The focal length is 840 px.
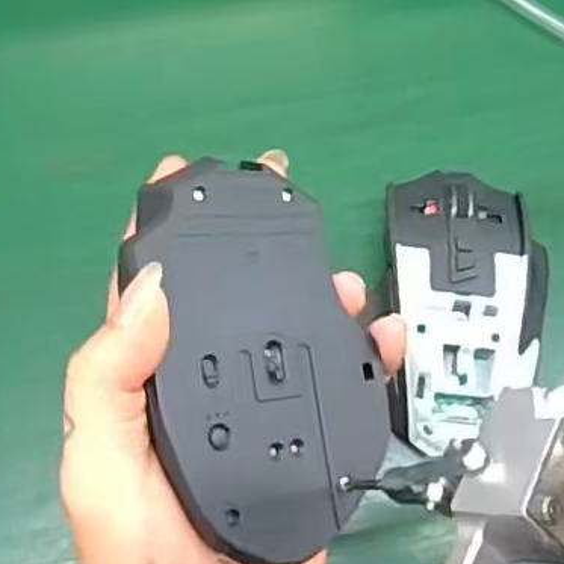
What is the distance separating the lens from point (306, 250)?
0.261m

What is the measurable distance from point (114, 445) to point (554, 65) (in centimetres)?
29.9

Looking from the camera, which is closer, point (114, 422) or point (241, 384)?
point (114, 422)

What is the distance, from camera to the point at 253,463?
0.789ft

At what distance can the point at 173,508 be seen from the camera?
9.06 inches

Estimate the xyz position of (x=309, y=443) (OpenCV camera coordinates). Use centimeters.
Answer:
(0.8, 4.6, 25.1)

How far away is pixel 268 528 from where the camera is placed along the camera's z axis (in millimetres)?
238

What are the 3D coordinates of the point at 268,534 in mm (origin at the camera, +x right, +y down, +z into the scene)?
(-4, 68, 238)

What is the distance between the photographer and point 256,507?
0.238 metres

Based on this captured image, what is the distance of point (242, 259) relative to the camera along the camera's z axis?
0.250 metres

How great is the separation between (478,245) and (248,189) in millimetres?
121

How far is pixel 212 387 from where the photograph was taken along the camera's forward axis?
238 mm

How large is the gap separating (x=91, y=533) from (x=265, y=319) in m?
0.074

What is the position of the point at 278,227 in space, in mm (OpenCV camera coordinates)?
(-1, -17, 259)

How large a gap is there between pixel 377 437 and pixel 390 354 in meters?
0.026

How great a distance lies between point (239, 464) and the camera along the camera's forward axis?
0.781ft

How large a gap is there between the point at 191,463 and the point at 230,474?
0.012m

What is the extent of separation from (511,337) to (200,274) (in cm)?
14.4

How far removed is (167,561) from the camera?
226mm
